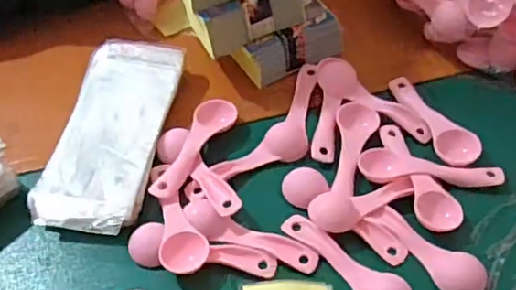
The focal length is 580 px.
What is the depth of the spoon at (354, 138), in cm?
47.4
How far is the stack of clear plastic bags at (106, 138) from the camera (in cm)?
49.3
